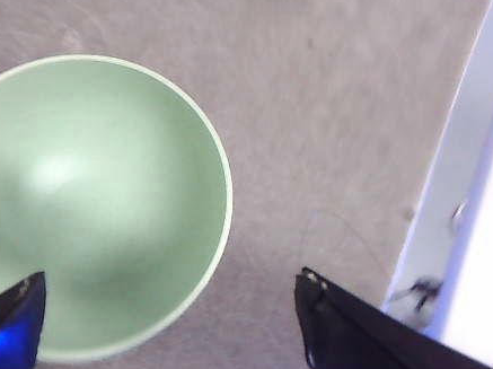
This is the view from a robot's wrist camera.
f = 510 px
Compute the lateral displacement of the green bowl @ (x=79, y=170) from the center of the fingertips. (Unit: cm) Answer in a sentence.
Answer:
Lining my fingers up with the green bowl @ (x=79, y=170) takes a sideways move of 6.2 cm left.
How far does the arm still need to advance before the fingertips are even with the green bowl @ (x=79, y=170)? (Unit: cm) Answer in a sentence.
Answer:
The approach depth from the fingertips to the green bowl @ (x=79, y=170) is about 21.0 cm.
